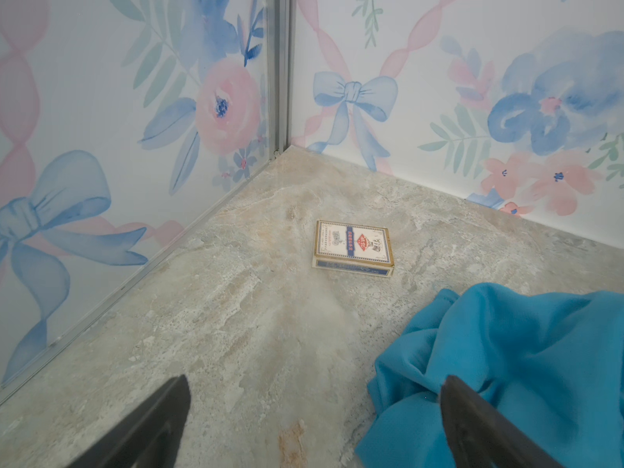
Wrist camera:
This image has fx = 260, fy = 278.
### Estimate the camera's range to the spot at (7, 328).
From where the picture was taken, the spot at (7, 328) is about 22.0 cm away.

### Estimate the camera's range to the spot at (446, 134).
From where the picture was taken, the spot at (446, 134) is about 41.4 cm away.

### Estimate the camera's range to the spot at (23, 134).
From where the picture was taken, the spot at (23, 134) is about 19.3 cm away.

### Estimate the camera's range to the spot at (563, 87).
From where the picture was taken, the spot at (563, 87) is about 33.3 cm away.

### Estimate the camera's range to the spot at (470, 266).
From where the picture was taken, the spot at (470, 266) is about 31.8 cm away.

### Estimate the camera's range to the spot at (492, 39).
From where the picture was taken, the spot at (492, 39) is about 33.6 cm away.

